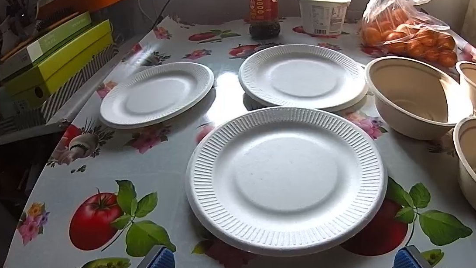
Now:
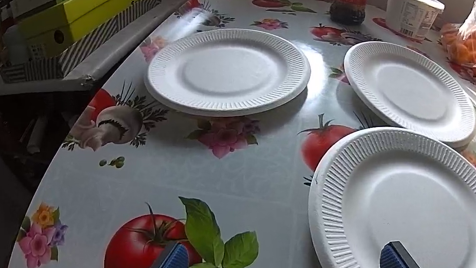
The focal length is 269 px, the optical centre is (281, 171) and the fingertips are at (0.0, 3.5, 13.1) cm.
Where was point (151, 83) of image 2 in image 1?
[102, 114]
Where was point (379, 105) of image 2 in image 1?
[263, 95]
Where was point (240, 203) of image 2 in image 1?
[150, 176]
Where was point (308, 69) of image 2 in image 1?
[212, 82]
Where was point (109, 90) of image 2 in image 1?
[76, 125]
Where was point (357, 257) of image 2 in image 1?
[219, 198]
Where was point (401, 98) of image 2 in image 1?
[290, 86]
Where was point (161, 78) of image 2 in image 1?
[109, 110]
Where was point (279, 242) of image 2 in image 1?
[170, 195]
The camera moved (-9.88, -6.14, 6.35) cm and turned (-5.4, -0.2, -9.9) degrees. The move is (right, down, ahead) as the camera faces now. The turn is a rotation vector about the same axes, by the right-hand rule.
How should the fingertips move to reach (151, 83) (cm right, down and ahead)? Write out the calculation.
Match in image 1: (102, 114)
Lens distortion: too large to triangulate
Depth by eye ~ 22.6 cm
Right of the camera ~ -12.5 cm
Down from the camera ~ -8.5 cm
Offset = (right, down, depth) - fingertips = (-12.5, -8.5, 22.6) - (0.0, 3.5, 13.1) = (-12.5, -12.0, 9.5) cm
Would the fingertips close on that exact spot? no
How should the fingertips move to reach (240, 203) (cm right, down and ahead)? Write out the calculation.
Match in image 1: (150, 176)
Lens distortion: too large to triangulate
Depth by eye ~ 18.1 cm
Right of the camera = (x - centre x) * depth / focal length = (240 - 281) * 18.1 / 269 = -2.8 cm
Down from the camera = (y - centre y) * depth / focal length = (203 - 171) * 18.1 / 269 = 2.2 cm
Offset = (right, down, depth) - fingertips = (-2.8, 2.2, 18.1) - (0.0, 3.5, 13.1) = (-2.8, -1.3, 5.0) cm
Would the fingertips close on that exact spot? no
